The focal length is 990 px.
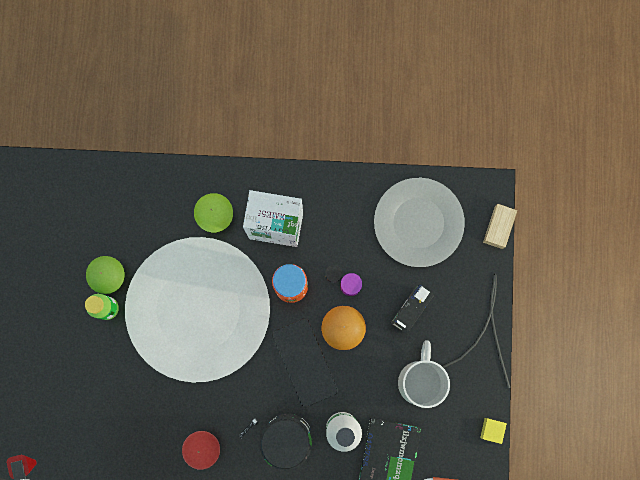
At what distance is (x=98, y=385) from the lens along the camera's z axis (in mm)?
1820

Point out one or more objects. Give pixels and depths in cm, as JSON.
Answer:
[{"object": "mug", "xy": [424, 381], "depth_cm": 181.7}, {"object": "jar", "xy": [290, 283], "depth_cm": 171.6}]

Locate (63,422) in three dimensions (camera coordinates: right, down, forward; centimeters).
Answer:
(-47.0, 33.4, 181.2)

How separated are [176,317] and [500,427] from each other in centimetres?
62.4

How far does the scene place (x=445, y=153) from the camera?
2.57m

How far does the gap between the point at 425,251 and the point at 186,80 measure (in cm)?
102.5

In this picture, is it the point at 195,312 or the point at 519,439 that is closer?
the point at 195,312

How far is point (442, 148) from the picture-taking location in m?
2.57

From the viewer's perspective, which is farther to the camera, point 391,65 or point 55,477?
point 391,65

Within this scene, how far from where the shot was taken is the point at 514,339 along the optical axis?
250.4 centimetres

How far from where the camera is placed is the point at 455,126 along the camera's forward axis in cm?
257.6

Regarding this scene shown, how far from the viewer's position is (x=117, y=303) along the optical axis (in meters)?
1.84

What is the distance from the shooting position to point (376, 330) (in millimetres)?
1833

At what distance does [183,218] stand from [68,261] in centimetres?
22.9

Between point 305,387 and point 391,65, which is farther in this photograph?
point 391,65

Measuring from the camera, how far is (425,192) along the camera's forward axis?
1857mm

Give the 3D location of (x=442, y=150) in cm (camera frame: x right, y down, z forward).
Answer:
(31.8, -23.2, 256.8)

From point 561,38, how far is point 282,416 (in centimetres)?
141.6
